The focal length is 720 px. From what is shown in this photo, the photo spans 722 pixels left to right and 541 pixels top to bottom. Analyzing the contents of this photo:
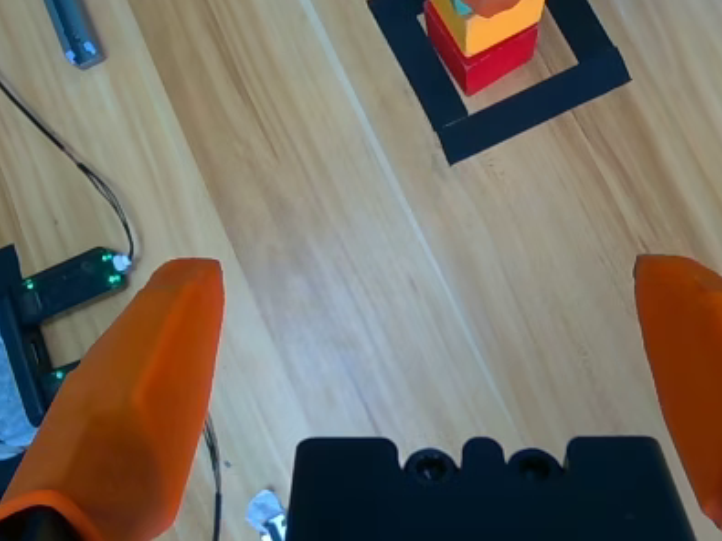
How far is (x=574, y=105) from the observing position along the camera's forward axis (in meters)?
0.356

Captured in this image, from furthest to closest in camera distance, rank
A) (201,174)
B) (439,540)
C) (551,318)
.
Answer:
(201,174) → (551,318) → (439,540)

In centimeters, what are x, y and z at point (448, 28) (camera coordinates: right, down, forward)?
(4.0, -11.0, 31.9)

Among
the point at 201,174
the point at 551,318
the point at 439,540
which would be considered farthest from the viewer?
the point at 201,174

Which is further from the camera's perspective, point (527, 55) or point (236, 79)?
point (236, 79)

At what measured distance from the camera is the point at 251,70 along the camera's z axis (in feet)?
1.258

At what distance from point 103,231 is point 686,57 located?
315mm

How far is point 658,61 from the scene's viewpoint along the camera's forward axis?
0.352 meters

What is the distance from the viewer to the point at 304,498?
7.6cm

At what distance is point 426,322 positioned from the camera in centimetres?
35.6

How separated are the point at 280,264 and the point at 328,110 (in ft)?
0.276

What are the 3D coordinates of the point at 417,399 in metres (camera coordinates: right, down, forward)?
(0.028, 0.063, 0.353)

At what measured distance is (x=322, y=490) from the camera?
7.7 centimetres

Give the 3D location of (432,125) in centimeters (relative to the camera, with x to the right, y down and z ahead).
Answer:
(3.7, -7.5, 36.6)

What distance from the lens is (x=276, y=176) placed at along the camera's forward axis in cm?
37.5

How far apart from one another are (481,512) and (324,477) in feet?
0.056

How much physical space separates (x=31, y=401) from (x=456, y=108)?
0.257 m

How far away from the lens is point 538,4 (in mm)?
298

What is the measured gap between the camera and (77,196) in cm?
39.0

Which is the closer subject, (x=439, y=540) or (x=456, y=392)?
(x=439, y=540)

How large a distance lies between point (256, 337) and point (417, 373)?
83 millimetres

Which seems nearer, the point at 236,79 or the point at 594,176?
the point at 594,176

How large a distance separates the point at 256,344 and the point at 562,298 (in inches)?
6.07
